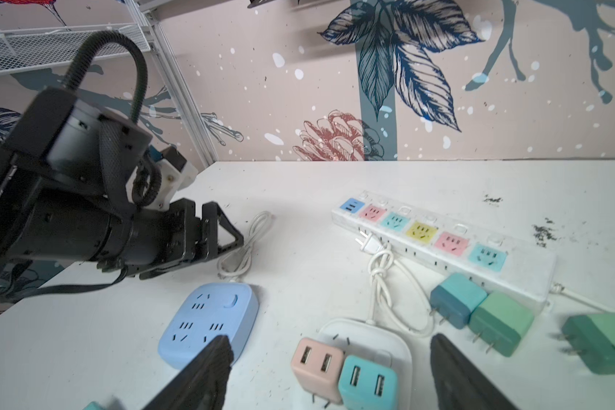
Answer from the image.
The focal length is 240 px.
To line up with the white power strip @ (x=503, y=263), the gripper must shift right.
In the tool frame, the plug @ (x=317, y=358) is offset from the fingertips by 8mm to the left, 101mm down and 61mm forward.
Depth-wise, along the approach, the white power strip @ (x=503, y=263) lies in front of the fingers by 163mm.
